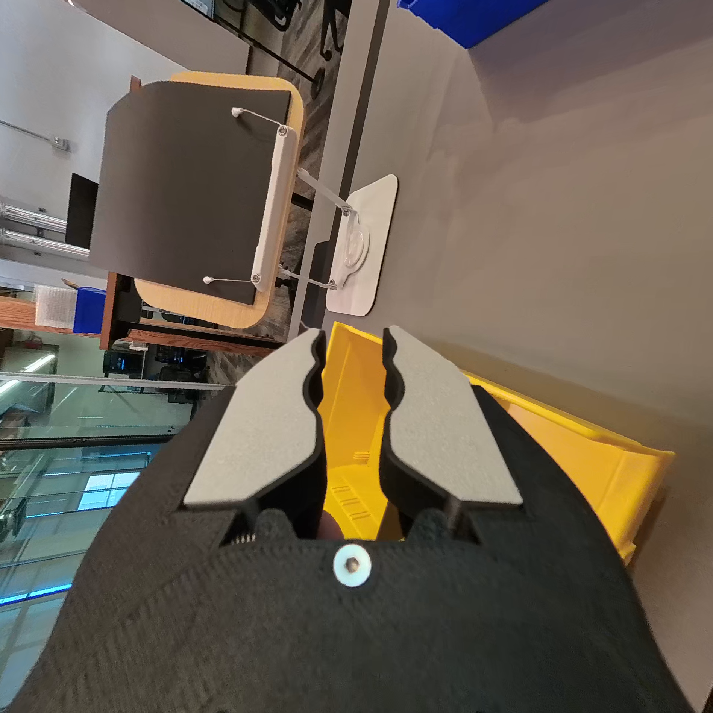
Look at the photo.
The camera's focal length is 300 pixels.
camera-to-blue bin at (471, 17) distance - 32.4 cm.
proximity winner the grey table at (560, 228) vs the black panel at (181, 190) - The grey table.
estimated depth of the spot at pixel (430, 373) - 9.8 cm.
